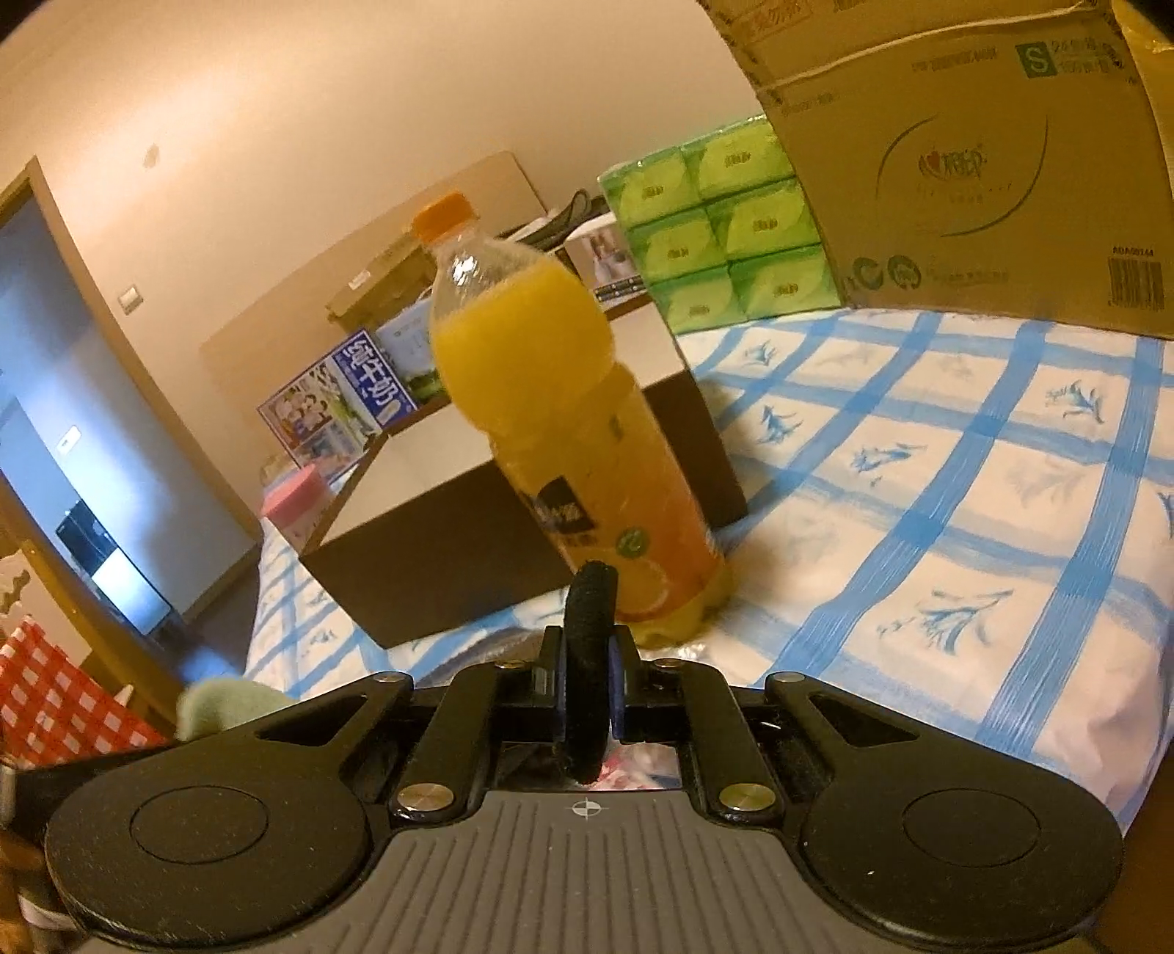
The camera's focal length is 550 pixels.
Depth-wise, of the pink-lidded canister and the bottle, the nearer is the bottle.
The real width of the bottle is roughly 81 mm.
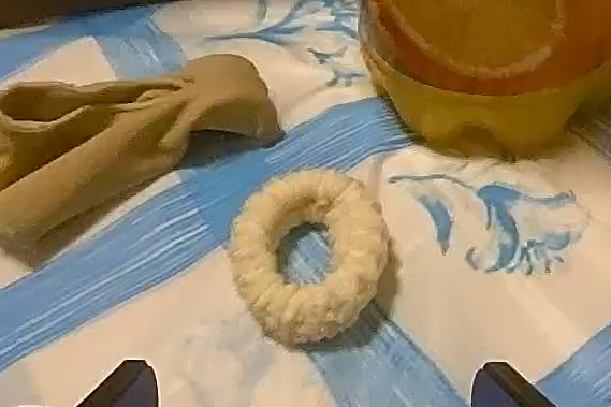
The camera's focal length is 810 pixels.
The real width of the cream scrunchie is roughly 43 mm.
